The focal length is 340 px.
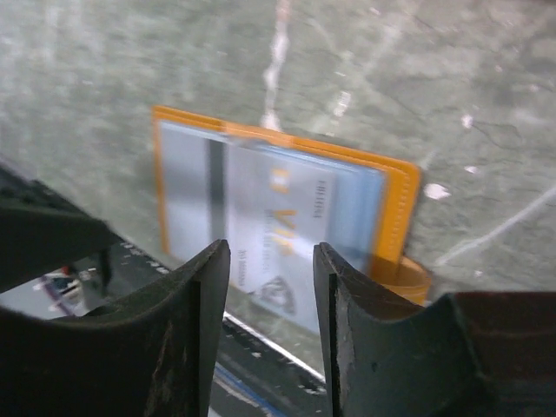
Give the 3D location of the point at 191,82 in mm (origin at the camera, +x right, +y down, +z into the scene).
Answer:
(-50, -67, 184)

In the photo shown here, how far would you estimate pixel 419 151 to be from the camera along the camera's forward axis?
5.29 inches

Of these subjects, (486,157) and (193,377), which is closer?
(193,377)

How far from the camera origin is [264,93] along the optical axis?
16.3 centimetres

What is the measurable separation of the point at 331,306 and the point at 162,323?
0.183 ft

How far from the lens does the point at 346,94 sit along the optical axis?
0.465 ft

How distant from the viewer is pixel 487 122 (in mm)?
119

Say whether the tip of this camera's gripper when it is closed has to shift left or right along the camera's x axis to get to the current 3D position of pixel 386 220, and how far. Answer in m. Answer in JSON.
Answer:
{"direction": "right", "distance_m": 0.046}

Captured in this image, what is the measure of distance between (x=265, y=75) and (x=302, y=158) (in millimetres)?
43

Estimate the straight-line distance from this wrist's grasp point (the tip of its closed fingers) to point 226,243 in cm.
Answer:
3.7

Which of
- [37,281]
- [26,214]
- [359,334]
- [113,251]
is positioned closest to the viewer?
[359,334]

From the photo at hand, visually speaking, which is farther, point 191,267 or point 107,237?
point 107,237

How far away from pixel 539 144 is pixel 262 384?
0.22m

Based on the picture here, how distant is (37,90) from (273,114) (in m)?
0.23

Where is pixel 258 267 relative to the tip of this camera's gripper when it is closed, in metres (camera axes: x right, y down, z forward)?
(-0.011, 0.017, 0.040)

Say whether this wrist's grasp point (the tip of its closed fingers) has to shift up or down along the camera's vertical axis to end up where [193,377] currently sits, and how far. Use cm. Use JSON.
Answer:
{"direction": "down", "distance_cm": 3.2}

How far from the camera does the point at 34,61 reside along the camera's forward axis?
0.26m

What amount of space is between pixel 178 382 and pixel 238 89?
0.436ft

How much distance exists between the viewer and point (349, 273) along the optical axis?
0.10 metres

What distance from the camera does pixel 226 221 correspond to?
19.4 cm

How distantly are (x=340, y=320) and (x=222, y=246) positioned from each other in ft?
0.24

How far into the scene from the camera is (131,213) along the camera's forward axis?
0.26 metres

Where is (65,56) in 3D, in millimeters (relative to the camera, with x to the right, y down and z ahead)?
(-154, -105, 238)

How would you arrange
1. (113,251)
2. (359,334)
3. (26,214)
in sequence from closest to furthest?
(359,334) → (26,214) → (113,251)

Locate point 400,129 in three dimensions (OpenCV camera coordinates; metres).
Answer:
(0.046, -0.031, 0.135)

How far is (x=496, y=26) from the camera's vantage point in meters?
0.11

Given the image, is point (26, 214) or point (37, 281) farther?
point (37, 281)
